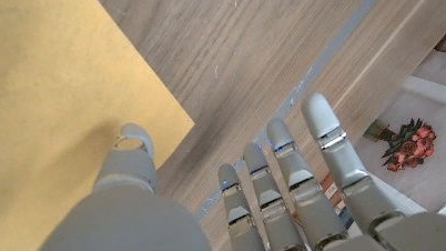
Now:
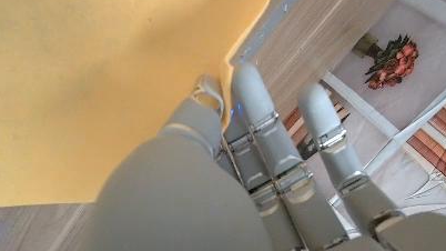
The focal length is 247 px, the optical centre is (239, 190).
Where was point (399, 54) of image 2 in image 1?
[415, 137]
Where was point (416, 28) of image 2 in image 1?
[427, 112]
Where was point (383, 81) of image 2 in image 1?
[402, 163]
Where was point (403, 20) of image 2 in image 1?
[411, 106]
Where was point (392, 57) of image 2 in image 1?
[407, 139]
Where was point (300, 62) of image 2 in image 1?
[311, 149]
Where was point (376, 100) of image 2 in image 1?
[399, 182]
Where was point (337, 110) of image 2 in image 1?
hidden
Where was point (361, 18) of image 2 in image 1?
[368, 107]
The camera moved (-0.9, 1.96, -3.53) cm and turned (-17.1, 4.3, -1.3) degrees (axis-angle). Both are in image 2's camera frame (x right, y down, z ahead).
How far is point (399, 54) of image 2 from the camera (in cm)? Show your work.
Match in image 1: (415, 137)
Lens distortion: small, but non-square pixels can throw off triangulation
Depth by eye ≈ 44.7 cm
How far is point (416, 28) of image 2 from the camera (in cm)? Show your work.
Match in image 1: (427, 112)
Lens distortion: small, but non-square pixels can throw off triangulation
Depth by eye ≈ 43.9 cm
